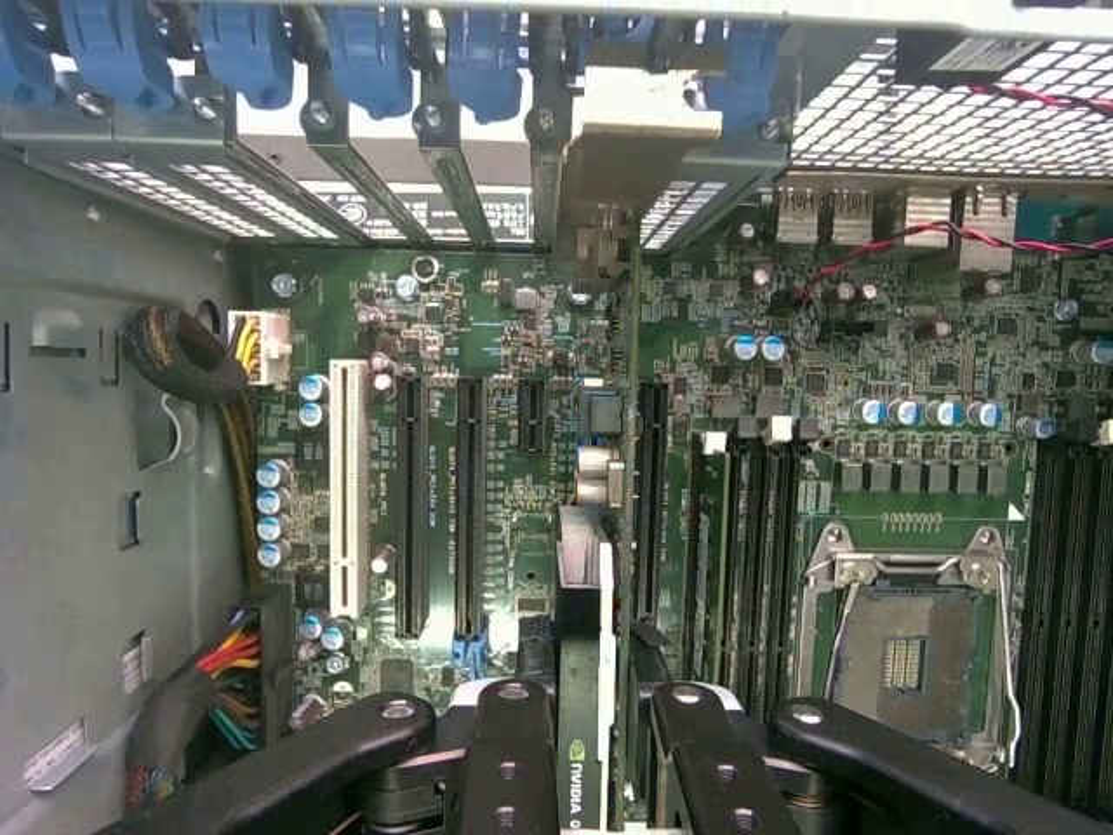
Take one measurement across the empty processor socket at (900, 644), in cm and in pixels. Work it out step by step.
Physical size ≈ 7.7 cm
Edges: (796, 642), (1005, 647)
Apparent size = sqrt((1005 - 796)^2 + (647 - 642)^2) = 209 px
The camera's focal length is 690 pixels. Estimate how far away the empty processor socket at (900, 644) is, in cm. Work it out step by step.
Distance = focal length * physical size / apparent size = 690 * 7.7 / 209 = 25.4 cm
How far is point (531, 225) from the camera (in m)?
0.198
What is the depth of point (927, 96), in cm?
14.2
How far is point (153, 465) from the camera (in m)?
0.188
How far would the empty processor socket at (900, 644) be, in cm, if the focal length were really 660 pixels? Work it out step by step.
Distance = focal length * physical size / apparent size = 660 * 7.7 / 209 = 24.3 cm
